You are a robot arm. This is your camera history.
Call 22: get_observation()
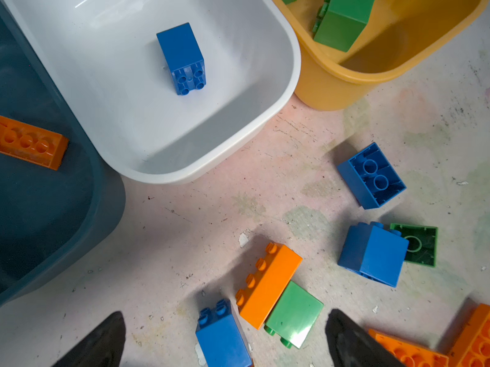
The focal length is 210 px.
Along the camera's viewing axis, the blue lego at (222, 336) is 15 cm out.
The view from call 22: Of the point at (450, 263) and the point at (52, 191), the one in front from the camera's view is the point at (52, 191).
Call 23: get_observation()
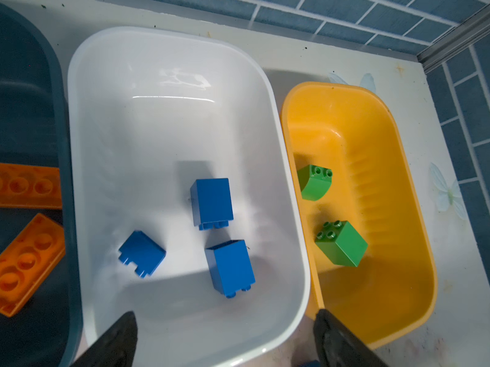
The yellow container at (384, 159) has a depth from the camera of 28 cm.
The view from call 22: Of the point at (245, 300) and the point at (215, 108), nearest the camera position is the point at (245, 300).
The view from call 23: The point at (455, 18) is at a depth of 45 cm.
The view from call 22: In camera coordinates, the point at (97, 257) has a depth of 18 cm.
